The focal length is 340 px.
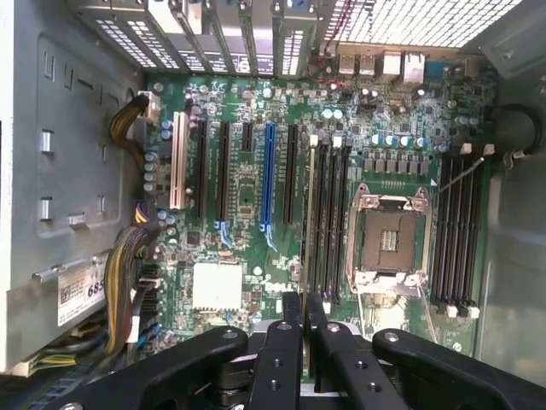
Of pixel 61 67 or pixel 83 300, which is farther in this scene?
pixel 83 300

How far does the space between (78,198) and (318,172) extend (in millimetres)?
192

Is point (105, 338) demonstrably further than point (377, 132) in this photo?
No

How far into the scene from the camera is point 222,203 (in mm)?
301

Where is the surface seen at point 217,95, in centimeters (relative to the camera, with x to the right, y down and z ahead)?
(-5.0, -10.3, 30.4)

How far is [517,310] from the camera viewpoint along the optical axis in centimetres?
27.5

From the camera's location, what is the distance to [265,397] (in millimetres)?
72

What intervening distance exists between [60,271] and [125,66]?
0.171 m

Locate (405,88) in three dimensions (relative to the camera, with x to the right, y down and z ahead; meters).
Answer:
(0.118, -0.107, 0.296)

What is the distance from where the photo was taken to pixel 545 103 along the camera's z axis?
25.3 centimetres

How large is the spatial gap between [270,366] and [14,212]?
0.526ft

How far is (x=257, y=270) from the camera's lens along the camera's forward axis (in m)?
0.311

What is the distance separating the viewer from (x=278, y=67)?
0.273 m

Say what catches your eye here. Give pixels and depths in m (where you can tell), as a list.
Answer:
- blue socket [269,187]: 0.301 m
- ram [309,221]

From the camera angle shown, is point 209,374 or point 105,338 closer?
point 209,374

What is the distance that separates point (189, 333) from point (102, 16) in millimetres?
261

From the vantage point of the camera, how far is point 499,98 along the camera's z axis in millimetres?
301

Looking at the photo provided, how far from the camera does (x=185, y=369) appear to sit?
8.6 cm
